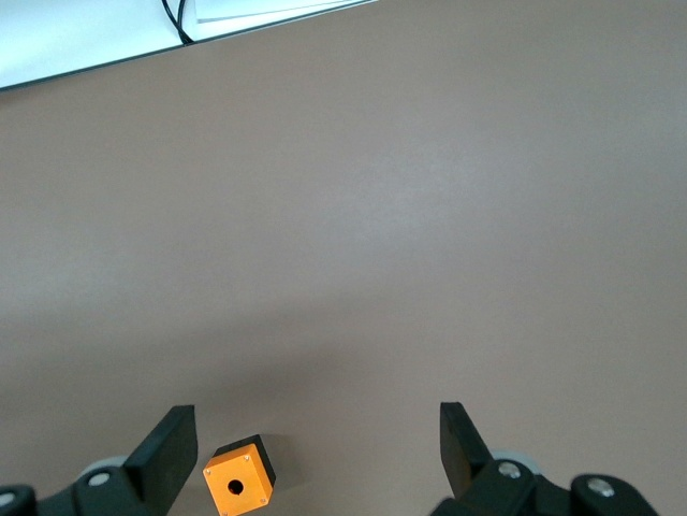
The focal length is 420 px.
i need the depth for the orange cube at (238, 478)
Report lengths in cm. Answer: ~58.0 cm.
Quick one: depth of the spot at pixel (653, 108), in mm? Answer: ~604 mm.
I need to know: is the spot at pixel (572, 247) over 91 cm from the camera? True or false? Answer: False.
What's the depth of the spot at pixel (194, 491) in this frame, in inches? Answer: ~25.6 in.
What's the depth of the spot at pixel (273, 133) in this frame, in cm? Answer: ~62.4 cm.
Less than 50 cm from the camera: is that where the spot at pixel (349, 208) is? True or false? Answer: False.
